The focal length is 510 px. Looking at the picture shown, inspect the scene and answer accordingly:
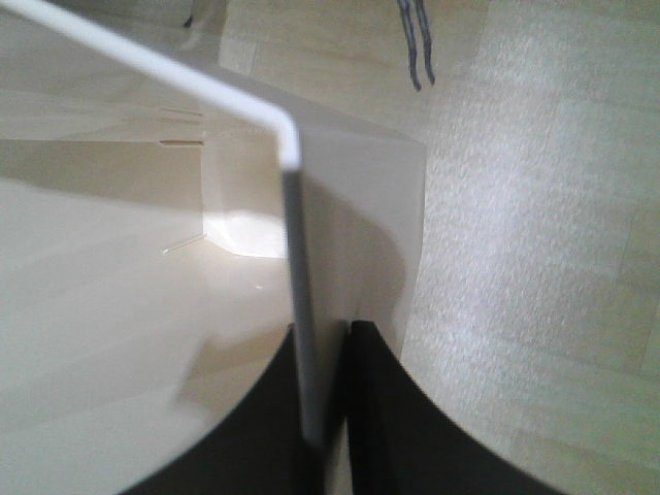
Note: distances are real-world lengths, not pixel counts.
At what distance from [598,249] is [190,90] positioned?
818 millimetres

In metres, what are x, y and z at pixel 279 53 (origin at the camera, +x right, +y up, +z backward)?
(-0.088, 0.305, -0.876)

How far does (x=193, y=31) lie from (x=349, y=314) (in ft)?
2.988

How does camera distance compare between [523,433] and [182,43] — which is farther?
[182,43]

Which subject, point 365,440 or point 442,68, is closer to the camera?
point 365,440

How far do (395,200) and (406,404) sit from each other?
90mm

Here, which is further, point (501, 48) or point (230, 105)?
point (501, 48)

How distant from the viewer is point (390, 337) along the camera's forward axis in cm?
29.9

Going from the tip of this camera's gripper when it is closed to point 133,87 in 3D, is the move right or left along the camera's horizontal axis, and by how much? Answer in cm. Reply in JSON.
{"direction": "left", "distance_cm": 5.1}

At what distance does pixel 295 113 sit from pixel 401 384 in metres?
0.048

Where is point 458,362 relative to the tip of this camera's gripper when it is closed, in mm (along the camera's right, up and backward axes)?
(202, -179, -696)

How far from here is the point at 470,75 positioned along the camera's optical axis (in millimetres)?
815

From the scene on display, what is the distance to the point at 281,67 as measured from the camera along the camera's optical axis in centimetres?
87.6

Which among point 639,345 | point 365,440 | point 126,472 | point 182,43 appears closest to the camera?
point 365,440

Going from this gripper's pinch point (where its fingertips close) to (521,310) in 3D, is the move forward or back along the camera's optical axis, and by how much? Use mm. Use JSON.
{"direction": "forward", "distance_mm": 678}

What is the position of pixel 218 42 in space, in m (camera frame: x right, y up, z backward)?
(-0.198, 0.330, -0.897)

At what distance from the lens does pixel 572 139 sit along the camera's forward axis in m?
0.787

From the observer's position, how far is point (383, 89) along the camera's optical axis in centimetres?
84.2

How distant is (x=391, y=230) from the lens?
0.172 m

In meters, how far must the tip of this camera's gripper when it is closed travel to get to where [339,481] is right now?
0.026

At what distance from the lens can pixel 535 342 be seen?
2.606 ft

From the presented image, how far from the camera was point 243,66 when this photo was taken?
880 mm

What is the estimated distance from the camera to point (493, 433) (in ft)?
2.642

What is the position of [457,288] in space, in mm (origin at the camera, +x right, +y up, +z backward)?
(201, -91, -818)

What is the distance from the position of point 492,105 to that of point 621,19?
22.0 cm

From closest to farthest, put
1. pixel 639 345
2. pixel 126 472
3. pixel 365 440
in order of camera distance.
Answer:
pixel 365 440 → pixel 126 472 → pixel 639 345

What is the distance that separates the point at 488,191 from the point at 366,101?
0.806ft
